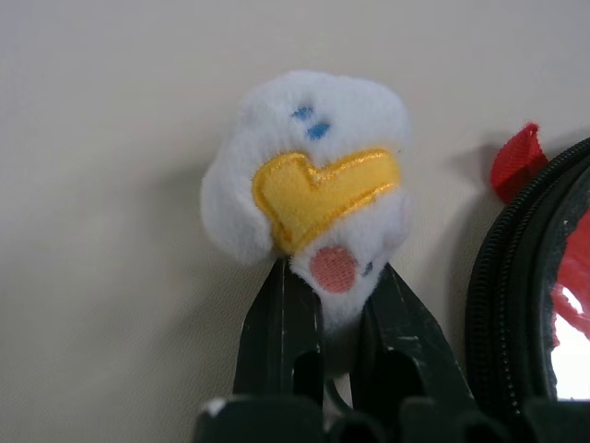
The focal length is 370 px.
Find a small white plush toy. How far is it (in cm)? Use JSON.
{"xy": [310, 166], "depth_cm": 7.2}
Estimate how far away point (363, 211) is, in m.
0.069
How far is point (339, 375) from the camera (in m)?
0.076
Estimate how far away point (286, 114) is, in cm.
7.3
